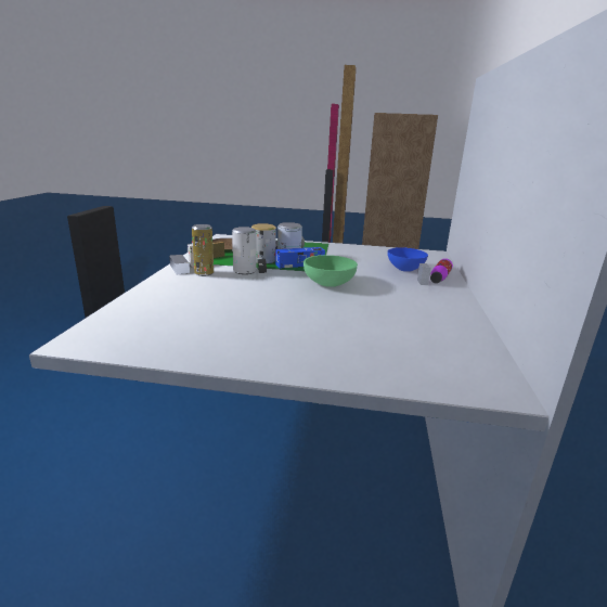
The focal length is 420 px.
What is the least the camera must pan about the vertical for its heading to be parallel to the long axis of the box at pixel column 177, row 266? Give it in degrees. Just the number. 28
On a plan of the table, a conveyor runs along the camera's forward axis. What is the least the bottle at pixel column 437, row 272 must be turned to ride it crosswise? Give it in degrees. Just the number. 62
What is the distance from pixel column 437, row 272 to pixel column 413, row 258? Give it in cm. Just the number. 9
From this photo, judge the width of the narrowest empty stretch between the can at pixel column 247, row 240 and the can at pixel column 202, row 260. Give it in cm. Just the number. 5
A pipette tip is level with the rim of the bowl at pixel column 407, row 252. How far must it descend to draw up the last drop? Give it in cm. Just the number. 5
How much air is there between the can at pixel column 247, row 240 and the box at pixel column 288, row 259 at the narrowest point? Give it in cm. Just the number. 7
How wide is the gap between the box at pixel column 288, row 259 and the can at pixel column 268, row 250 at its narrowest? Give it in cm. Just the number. 1
